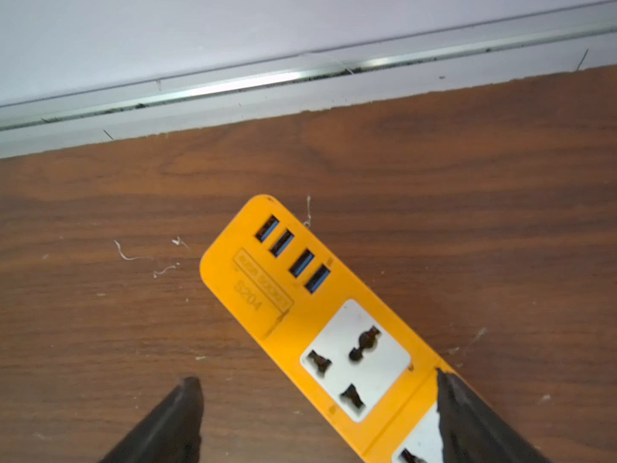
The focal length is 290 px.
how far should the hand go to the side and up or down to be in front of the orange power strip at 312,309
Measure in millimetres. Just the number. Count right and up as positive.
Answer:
0, 8
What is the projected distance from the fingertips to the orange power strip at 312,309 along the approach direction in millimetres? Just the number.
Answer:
30
